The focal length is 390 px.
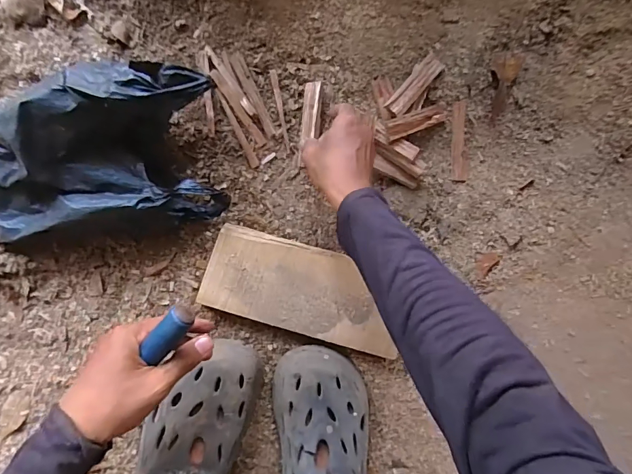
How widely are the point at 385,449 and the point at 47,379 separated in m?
0.454

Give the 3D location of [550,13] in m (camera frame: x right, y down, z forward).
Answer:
(0.365, -0.347, 0.610)

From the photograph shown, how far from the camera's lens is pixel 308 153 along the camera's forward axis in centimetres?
45.4

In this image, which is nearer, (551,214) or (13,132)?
(13,132)

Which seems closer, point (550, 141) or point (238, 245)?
point (238, 245)

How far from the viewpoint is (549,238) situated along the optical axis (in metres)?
0.595

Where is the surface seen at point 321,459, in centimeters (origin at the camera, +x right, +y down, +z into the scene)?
(0.6, 26.3, 46.3)

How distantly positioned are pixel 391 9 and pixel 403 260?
1.281ft

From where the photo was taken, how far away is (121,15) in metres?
0.500

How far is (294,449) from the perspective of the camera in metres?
0.473

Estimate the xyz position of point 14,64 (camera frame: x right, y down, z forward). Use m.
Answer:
(-0.371, -0.213, 0.483)

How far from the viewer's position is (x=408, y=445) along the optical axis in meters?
0.555

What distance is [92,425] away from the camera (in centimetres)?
30.4

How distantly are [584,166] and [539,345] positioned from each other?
0.293 m

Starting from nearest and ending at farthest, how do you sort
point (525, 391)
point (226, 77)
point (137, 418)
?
point (525, 391) < point (137, 418) < point (226, 77)

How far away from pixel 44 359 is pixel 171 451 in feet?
0.680

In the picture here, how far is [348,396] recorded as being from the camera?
498 millimetres

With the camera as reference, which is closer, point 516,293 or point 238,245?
point 238,245

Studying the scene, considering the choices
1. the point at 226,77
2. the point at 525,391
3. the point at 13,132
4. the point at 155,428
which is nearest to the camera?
the point at 525,391

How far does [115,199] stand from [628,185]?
29.54 inches

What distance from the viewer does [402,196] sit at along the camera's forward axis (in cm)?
55.2

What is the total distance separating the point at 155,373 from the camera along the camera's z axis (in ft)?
1.126

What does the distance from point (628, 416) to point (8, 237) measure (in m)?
0.871
